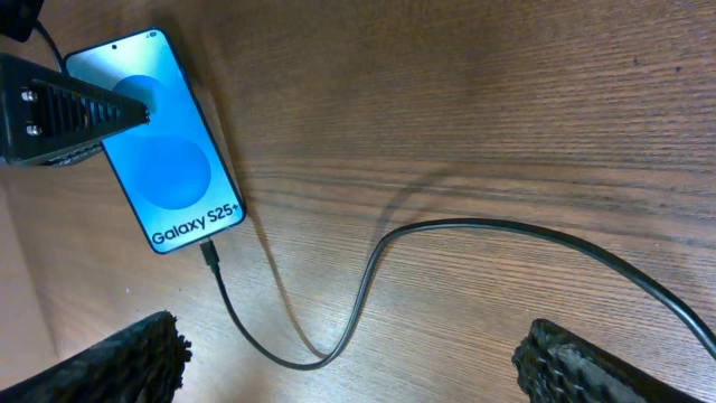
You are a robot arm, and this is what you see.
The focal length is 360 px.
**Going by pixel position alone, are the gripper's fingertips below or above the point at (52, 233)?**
below

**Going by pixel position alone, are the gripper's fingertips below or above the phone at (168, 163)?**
below

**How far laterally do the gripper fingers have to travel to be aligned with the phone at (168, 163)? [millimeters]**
left by 141 mm

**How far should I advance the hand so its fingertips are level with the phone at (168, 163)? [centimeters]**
around 18.5 cm

